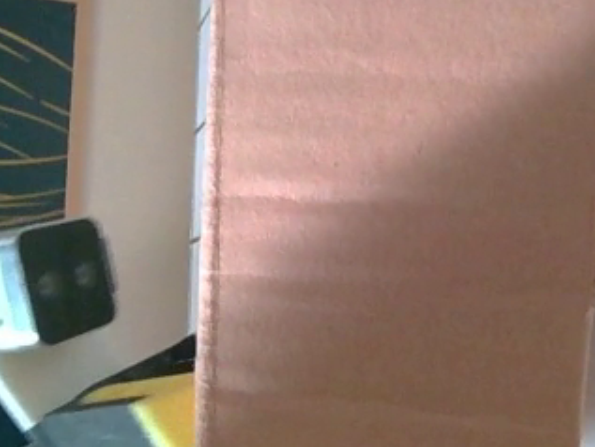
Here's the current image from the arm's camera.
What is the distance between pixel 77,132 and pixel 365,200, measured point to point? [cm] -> 70.4
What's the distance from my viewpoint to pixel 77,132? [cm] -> 74.1
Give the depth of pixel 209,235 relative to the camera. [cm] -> 8.1
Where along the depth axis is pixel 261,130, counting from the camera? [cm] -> 7.9
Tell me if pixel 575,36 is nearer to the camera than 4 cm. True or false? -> false
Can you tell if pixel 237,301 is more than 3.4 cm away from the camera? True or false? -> true
